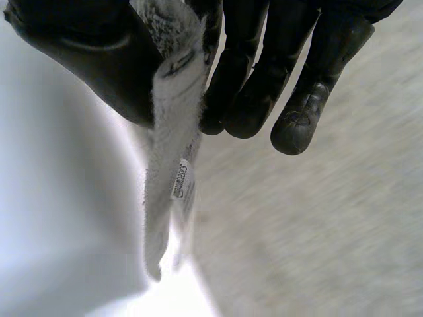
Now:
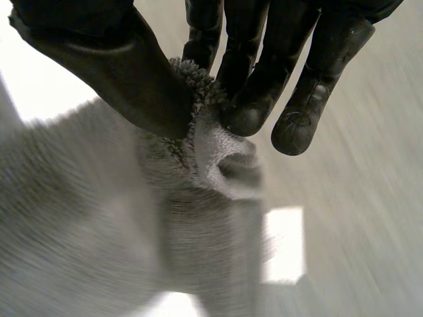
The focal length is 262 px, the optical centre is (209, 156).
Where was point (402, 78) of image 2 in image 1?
[389, 186]
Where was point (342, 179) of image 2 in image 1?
[352, 299]
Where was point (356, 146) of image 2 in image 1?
[359, 259]
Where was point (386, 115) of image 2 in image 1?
[383, 225]
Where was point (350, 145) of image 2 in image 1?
[352, 258]
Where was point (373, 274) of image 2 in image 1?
out of view
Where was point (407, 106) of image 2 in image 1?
[403, 215]
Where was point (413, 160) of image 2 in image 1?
out of view
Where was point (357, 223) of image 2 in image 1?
out of view
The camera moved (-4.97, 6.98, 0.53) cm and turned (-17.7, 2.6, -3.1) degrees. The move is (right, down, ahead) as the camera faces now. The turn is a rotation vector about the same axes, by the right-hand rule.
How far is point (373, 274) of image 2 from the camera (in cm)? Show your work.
Match in image 1: out of view, so can't triangulate
Estimated depth ~ 56.3 cm
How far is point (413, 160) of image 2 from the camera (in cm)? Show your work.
Match in image 1: out of view, so can't triangulate
Estimated depth ~ 50.1 cm
